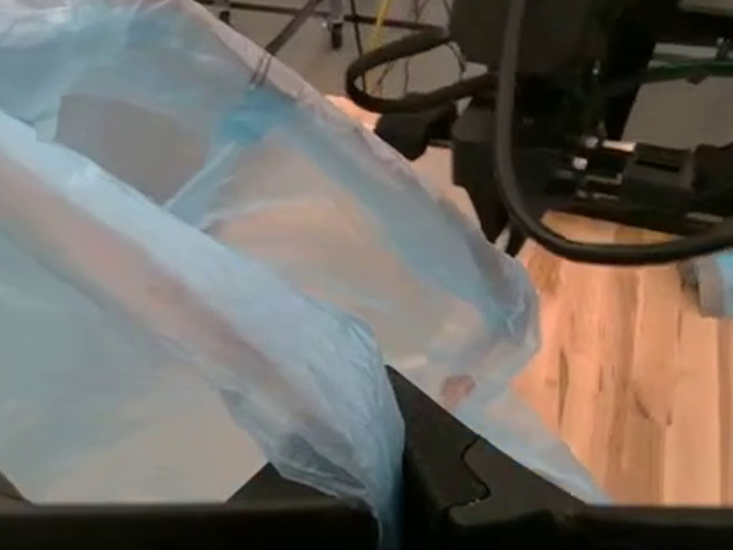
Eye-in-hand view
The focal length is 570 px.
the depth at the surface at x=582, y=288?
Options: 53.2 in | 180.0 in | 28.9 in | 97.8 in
28.9 in
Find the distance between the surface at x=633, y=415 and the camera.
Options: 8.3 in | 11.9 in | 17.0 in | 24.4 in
24.4 in
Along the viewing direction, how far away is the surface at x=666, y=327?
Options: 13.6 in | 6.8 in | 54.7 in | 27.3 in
27.3 in
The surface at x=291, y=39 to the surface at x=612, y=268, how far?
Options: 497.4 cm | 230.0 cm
230.0 cm
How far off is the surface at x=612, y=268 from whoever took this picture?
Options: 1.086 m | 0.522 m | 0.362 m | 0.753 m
0.753 m
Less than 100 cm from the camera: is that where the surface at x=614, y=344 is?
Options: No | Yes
Yes
